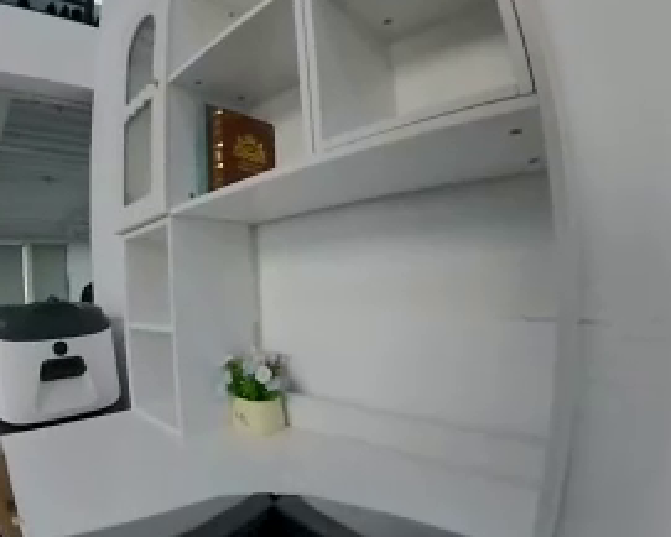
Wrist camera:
Check whether the distance from the camera to point (100, 377) exceeds 100 in.
Answer: No.
Check whether the distance from the camera to point (469, 152) exceeds 40 in.
Answer: No.
Check whether the distance from the camera to point (219, 266) exceeds 20 in.
Answer: Yes.
Check whether the distance from the camera to point (380, 169) exceeds 36 in.
Answer: No.
Check whether the distance from the camera to point (206, 429) exceeds 50 in.
Answer: No.
Check whether the distance from the camera to point (243, 191) exceeds 20 in.
Answer: Yes.
Estimate the camera's range to point (23, 409). No need to be exact.
Answer: 36 in.
